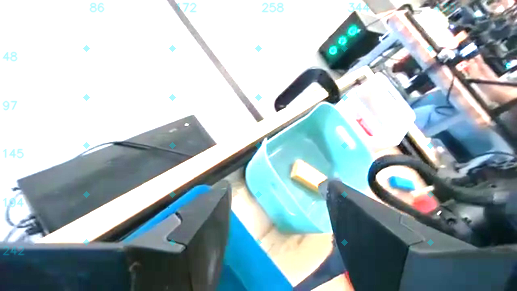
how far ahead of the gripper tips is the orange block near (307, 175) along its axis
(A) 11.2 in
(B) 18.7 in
A

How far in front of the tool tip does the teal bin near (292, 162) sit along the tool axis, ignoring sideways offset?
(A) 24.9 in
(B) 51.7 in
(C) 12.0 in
C

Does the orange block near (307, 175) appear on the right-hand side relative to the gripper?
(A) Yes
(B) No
A

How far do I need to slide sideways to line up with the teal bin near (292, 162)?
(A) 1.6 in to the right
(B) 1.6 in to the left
A

